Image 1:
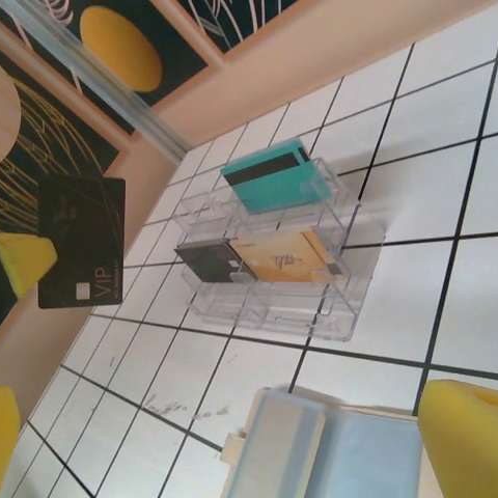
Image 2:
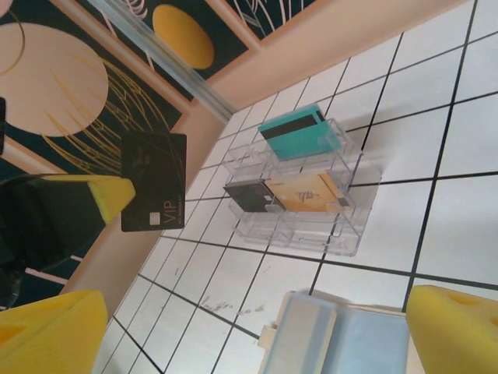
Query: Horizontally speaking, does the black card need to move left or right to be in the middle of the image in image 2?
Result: right
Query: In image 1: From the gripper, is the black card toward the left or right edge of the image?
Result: left
